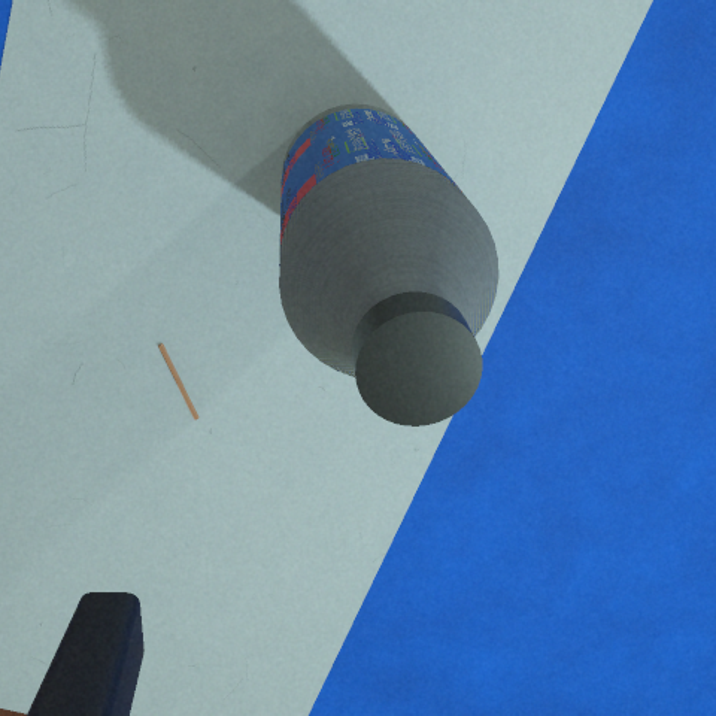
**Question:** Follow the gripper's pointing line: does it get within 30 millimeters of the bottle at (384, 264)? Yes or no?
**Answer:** yes

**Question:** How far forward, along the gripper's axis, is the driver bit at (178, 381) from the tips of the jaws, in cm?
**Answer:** 28.6 centimeters

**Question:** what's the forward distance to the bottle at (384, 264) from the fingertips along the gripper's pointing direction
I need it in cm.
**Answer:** 11.6 centimeters

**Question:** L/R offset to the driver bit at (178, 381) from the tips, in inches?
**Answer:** left: 3.3 inches

